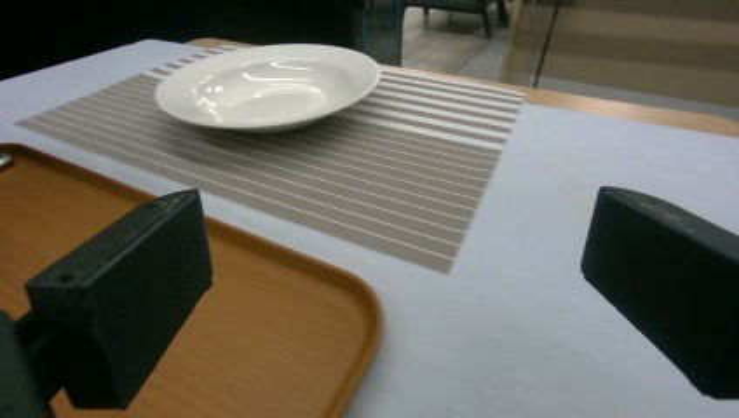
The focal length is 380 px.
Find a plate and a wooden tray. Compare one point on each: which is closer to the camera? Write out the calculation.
Plate: at (260, 89), depth ≈ 41.5 cm
Wooden tray: at (271, 352), depth ≈ 17.5 cm
Comparison: 17.5 < 41.5
Closer: wooden tray
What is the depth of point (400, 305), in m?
0.20
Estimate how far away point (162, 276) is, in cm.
6.8
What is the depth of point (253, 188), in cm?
28.5
